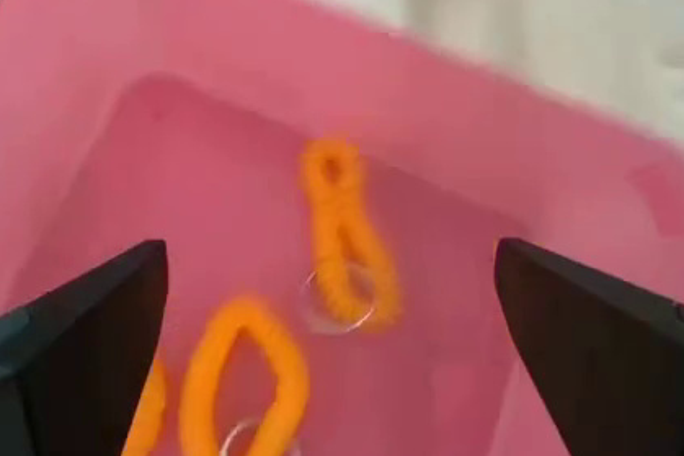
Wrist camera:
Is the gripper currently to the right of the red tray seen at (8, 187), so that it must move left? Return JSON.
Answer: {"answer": true}
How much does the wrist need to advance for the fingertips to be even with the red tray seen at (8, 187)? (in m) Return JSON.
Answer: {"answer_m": 0.076}
